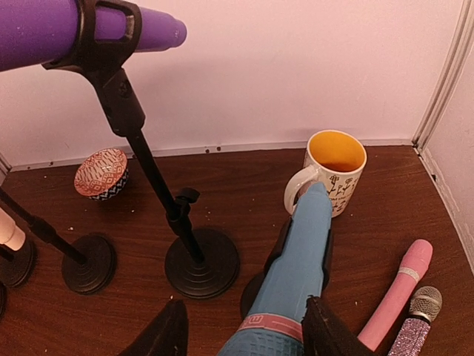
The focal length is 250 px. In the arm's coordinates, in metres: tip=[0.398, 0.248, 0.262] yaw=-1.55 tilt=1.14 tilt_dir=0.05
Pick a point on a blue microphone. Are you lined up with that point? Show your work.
Blue microphone: at (300, 252)
Spot straight below the gripper: (246, 314)
Gap right in the image ≈ 0.031 m
Gap up in the image ≈ 0.039 m
Image right, in the arm's axes = (cos(yaw), sin(yaw)) = (cos(-1.55), sin(-1.55)) = (0.021, -1.000)
Image up, in the arm's axes = (-sin(yaw), cos(yaw)) = (1.000, 0.021)
Move = gap right * image right + gap up * image up = 0.031 * (0.021, -1.000) + 0.039 * (1.000, 0.021) = (0.040, -0.030) m
New position = tip + move = (0.398, 0.248) + (0.040, -0.030) = (0.438, 0.218) m
Distance to move = sqrt(0.040^2 + (-0.030)^2) = 0.050 m
Lined up (within 0.02 m)? 0.050 >= 0.02, so no
